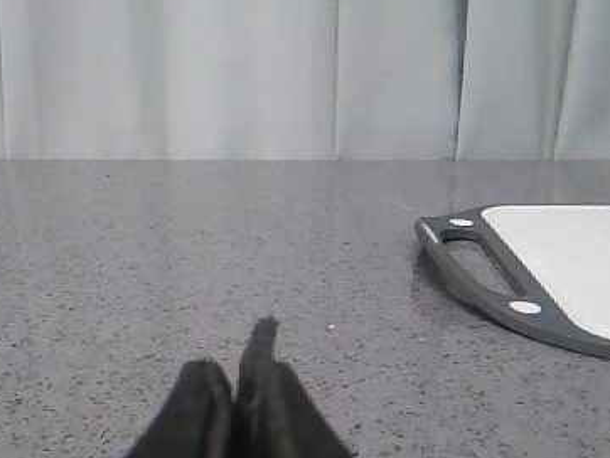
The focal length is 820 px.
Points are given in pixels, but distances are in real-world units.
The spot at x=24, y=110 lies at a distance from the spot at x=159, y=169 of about 142 mm.
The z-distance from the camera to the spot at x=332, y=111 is 773 mm.
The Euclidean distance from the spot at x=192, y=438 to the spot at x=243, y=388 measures 28 mm.
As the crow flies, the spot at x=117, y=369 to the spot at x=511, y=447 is 171 mm.
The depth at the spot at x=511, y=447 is 320 mm.
